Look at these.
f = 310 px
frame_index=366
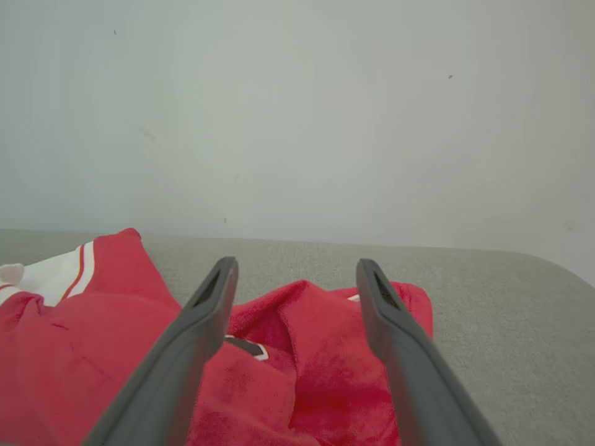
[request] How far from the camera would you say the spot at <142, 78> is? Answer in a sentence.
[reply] Relative to the camera, the spot at <142, 78> sits at a depth of 51.5 cm.
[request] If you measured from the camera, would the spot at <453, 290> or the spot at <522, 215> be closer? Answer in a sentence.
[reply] Of the two, the spot at <453, 290> and the spot at <522, 215>, the one nearest the camera is the spot at <453, 290>.
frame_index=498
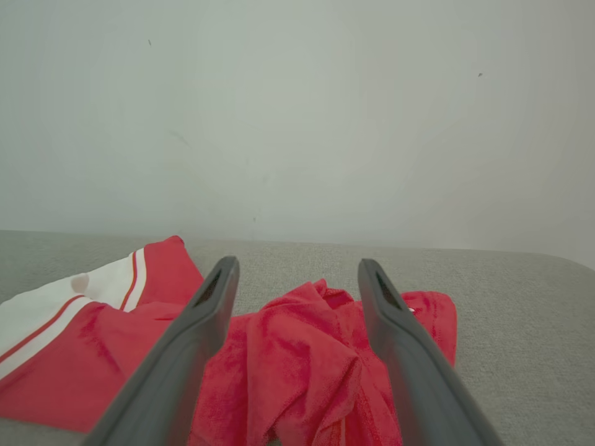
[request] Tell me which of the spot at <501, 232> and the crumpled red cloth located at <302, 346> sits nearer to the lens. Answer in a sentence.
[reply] Weighing the spot at <501, 232> against the crumpled red cloth located at <302, 346> for camera distance, the nearer is the crumpled red cloth located at <302, 346>.
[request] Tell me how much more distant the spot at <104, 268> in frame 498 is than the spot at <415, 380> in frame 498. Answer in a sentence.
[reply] The distance from the camera to the spot at <104, 268> in frame 498 minus the distance to the spot at <415, 380> in frame 498 comes out to 26.1 cm.
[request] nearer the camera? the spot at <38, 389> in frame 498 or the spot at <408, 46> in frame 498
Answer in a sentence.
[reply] Between the spot at <38, 389> in frame 498 and the spot at <408, 46> in frame 498, the one more in the foreground is the spot at <38, 389> in frame 498.
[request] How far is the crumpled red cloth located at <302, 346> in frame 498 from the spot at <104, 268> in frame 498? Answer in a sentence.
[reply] The direct distance between the crumpled red cloth located at <302, 346> in frame 498 and the spot at <104, 268> in frame 498 works out to 25.2 cm.
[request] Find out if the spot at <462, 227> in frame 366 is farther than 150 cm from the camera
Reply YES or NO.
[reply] NO
